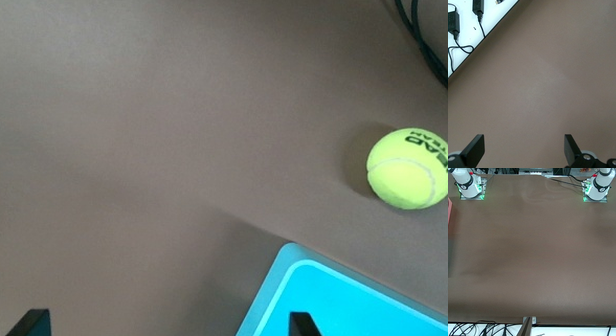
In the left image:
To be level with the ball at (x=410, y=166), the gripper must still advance 15.0 cm.
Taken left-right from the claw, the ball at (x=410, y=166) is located 17.3 cm right.
